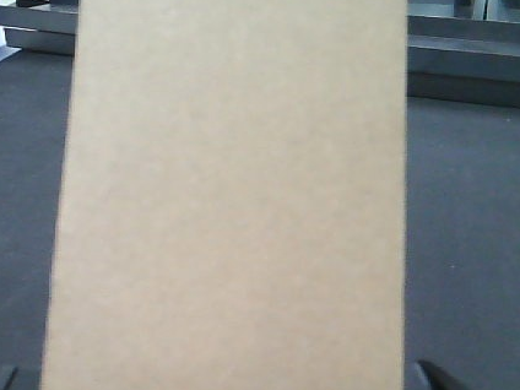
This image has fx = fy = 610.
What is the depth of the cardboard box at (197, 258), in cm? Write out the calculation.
True size: about 5.1 cm
Edges: (54, 256), (403, 261)
Size in pixels = sqrt((403 - 54)^2 + (261 - 256)^2) = 349 px
Depth = focal length * true size / size in pixels = 610 * 5.1 / 349 = 8.9 cm
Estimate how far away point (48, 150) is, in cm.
88.0
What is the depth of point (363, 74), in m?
0.095
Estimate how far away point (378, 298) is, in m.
0.089
